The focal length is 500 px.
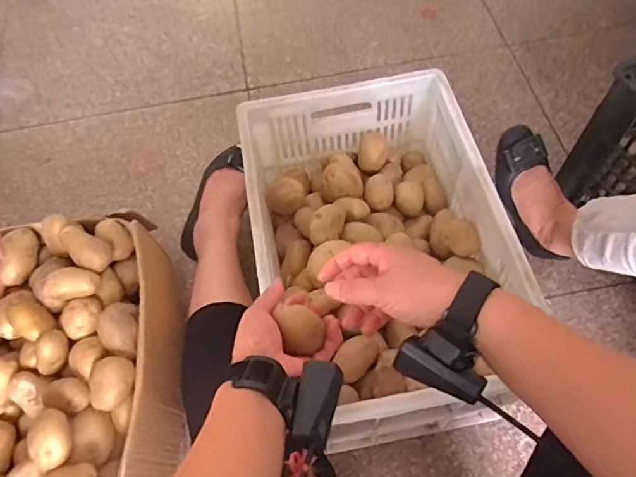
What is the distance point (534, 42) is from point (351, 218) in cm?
81.6

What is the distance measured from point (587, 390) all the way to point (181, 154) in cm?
92.2

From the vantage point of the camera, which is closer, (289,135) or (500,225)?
(500,225)

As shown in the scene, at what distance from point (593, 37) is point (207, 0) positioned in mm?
968

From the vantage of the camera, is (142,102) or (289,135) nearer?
(289,135)

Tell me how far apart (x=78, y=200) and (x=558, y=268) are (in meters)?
0.933

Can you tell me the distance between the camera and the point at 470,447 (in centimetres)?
76.0

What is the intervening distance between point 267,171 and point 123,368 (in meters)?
0.408

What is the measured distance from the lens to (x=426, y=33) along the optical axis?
122.9 centimetres

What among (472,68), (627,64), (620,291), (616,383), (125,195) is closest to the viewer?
(616,383)

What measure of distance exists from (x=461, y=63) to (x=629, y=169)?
480 millimetres

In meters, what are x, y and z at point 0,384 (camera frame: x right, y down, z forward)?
(-0.412, 0.190, 0.656)

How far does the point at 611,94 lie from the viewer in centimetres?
74.5

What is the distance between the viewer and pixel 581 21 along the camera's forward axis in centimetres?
121.6

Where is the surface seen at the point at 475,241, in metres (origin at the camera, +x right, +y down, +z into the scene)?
(0.213, 0.005, 0.685)

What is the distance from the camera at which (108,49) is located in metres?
1.264

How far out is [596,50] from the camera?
3.791 feet

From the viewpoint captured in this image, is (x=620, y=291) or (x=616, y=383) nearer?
(x=616, y=383)

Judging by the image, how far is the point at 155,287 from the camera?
2.363 feet

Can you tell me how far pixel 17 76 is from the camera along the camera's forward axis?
1229 mm

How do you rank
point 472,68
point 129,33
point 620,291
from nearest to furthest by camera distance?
point 620,291 < point 472,68 < point 129,33

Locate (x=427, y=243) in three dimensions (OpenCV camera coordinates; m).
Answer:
(0.162, 0.007, 0.746)

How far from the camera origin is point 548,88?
3.640 ft
